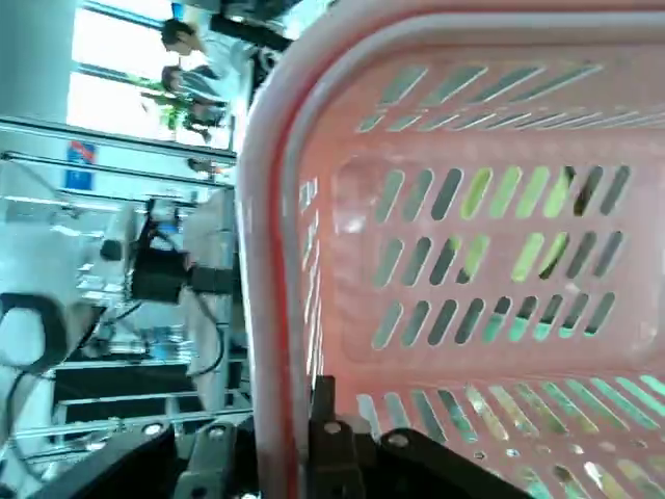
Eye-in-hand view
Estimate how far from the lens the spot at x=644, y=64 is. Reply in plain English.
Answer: The spot at x=644, y=64 has a depth from the camera of 11.4 centimetres.
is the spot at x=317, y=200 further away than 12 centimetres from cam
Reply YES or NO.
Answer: YES.
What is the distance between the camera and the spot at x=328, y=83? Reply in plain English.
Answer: Seen from the camera, the spot at x=328, y=83 lies at a depth of 9.5 centimetres.
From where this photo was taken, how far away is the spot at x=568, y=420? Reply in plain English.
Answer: Measured from the camera, the spot at x=568, y=420 is 24.8 centimetres away.
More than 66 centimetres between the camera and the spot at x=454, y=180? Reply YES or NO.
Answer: NO.
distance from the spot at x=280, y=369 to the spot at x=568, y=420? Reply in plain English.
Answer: Going straight from the spot at x=280, y=369 to the spot at x=568, y=420 covers 23.2 centimetres.
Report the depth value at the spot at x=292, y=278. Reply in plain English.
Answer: The camera is separated from the spot at x=292, y=278 by 9.6 centimetres.
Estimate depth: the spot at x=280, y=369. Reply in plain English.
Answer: From where the picture was taken, the spot at x=280, y=369 is about 9.9 centimetres away.
